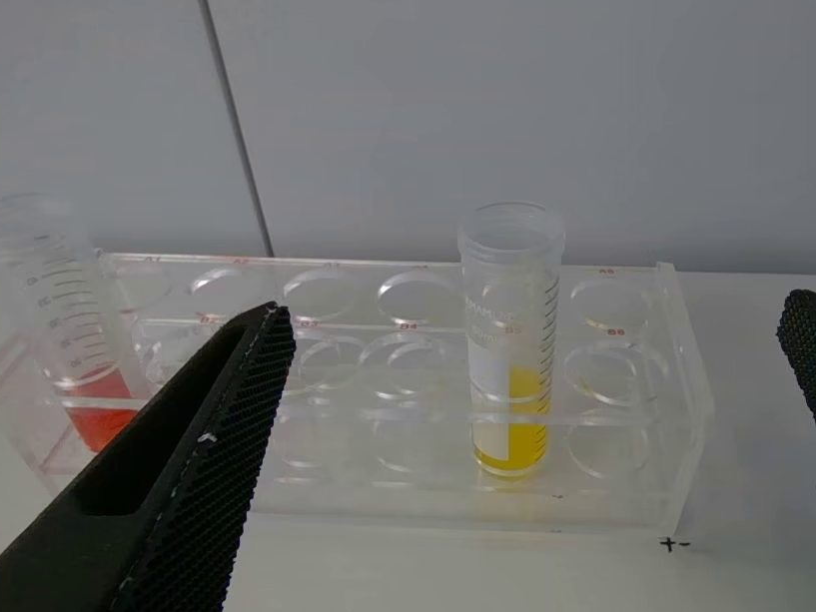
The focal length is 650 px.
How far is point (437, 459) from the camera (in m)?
0.26
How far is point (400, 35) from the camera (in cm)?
31.0
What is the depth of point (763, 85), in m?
0.32
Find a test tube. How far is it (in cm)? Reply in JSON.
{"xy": [509, 232], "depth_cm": 19.1}
